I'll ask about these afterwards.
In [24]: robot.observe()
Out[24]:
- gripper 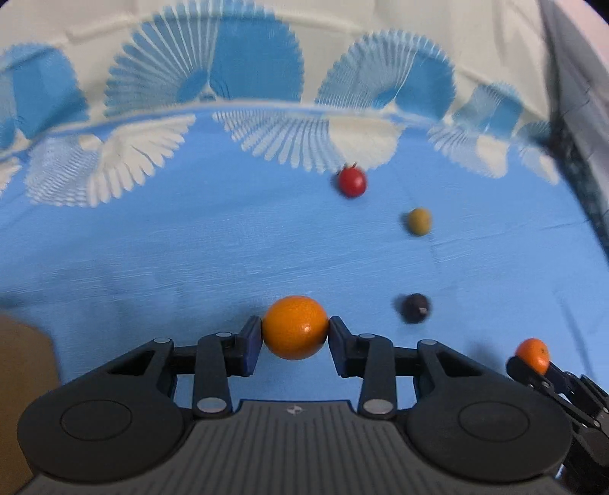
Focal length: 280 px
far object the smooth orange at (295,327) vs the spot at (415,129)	the spot at (415,129)
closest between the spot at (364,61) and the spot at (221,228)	the spot at (221,228)
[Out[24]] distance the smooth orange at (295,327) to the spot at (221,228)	14.6 centimetres
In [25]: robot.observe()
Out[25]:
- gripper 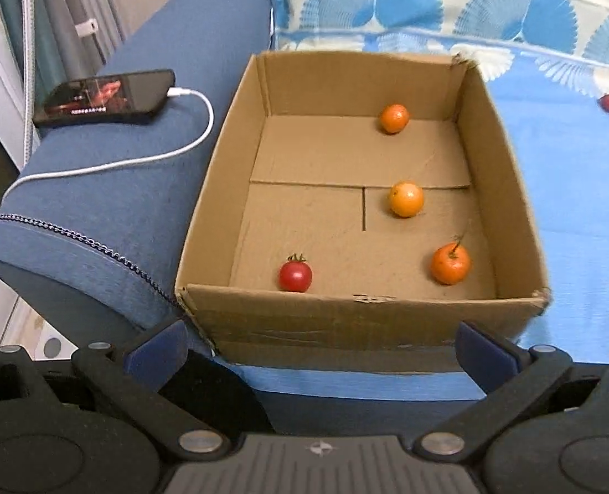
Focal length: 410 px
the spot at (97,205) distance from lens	31.1 centimetres
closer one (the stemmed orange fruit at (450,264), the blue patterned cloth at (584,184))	the stemmed orange fruit
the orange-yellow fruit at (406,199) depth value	41.7 centimetres
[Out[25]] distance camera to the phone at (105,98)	37.0 centimetres
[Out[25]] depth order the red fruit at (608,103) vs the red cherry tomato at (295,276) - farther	the red fruit
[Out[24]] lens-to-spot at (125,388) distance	6.0 centimetres
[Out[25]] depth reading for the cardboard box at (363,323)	29.6 centimetres
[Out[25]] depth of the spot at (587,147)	51.0 centimetres
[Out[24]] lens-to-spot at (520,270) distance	28.8 centimetres
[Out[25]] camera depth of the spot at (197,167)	39.2 centimetres
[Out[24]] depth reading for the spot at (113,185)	24.9 centimetres
